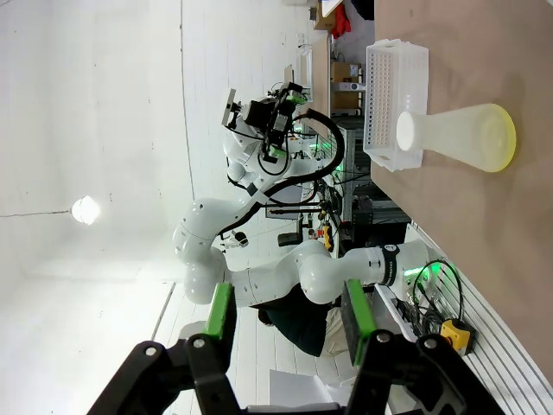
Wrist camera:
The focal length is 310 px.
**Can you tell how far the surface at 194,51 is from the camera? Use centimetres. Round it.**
388 centimetres

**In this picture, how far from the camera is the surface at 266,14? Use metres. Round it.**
3.84 metres

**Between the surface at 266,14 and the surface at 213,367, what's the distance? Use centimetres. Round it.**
472 centimetres

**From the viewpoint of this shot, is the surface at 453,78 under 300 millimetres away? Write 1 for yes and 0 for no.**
0

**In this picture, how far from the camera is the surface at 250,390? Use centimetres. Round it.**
205 centimetres

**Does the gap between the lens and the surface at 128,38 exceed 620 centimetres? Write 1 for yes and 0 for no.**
0

